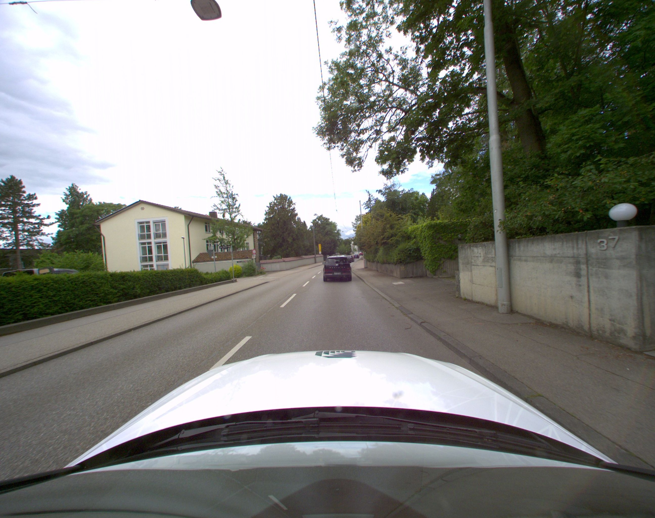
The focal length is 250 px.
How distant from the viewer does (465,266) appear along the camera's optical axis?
23.5 feet

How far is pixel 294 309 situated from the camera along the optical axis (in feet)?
24.4

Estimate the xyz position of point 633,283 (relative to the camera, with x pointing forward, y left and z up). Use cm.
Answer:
(316, -389, -33)

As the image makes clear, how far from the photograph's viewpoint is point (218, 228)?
35.6m

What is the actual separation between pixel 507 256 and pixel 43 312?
42.2ft

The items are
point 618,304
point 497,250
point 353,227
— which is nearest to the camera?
point 618,304

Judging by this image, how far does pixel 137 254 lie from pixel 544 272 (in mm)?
41275

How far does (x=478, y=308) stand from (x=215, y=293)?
11.7 meters

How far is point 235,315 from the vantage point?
6.91m

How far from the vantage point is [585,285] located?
3.78m

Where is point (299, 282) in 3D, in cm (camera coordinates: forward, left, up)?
(1597, 210, -160)

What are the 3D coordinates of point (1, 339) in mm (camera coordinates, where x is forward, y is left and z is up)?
(5590, 7529, -1843)

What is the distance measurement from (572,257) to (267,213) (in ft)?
151

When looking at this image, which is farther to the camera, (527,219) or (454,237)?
(454,237)

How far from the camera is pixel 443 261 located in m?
13.0

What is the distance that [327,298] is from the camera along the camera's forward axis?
9356 mm

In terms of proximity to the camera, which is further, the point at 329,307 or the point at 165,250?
the point at 165,250

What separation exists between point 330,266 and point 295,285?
103 inches

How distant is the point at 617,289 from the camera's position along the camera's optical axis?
334cm

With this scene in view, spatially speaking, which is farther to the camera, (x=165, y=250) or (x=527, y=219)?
(x=165, y=250)

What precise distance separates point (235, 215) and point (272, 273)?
11.2 meters

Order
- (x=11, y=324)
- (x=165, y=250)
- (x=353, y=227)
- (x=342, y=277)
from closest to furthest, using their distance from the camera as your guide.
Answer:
1. (x=11, y=324)
2. (x=342, y=277)
3. (x=165, y=250)
4. (x=353, y=227)

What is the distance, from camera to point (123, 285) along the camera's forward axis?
10.2m
